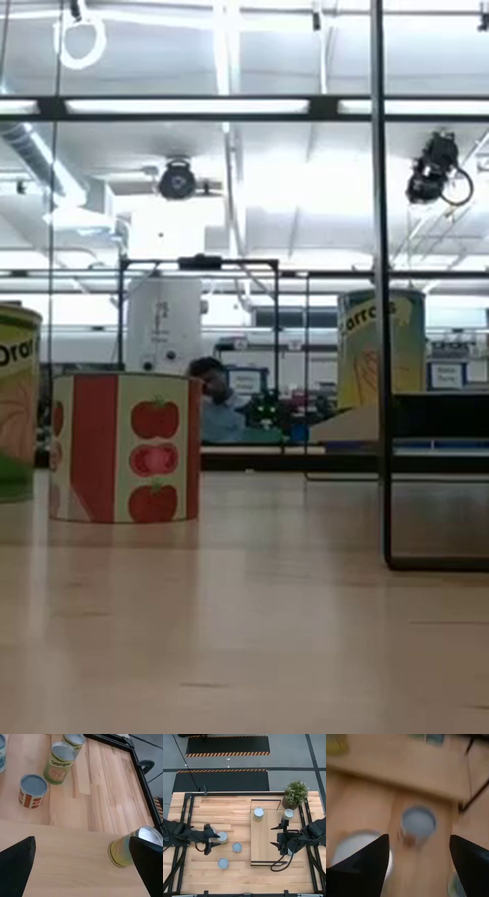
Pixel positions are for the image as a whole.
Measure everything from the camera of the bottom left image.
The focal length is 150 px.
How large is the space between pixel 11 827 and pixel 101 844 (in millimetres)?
206

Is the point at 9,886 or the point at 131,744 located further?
the point at 131,744

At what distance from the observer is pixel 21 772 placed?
0.408m

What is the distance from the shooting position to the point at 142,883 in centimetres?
35.7

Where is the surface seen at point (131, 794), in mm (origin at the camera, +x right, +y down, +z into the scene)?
(194, -81, 582)

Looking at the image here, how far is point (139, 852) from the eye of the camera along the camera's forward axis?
0.315 ft

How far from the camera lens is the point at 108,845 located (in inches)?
14.40

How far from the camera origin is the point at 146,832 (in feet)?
0.986

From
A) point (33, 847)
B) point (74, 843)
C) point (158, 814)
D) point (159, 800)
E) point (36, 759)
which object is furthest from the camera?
point (159, 800)

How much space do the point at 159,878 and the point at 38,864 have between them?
0.780 ft

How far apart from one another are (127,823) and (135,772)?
29.7 centimetres

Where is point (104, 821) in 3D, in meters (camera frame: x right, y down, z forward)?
(0.069, 0.018, 0.457)

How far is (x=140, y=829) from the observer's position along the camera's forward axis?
295 millimetres

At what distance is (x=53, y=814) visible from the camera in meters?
0.389

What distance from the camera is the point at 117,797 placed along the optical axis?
21.17 inches

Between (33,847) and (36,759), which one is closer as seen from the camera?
(33,847)

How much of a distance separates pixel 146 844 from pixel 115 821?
0.392m
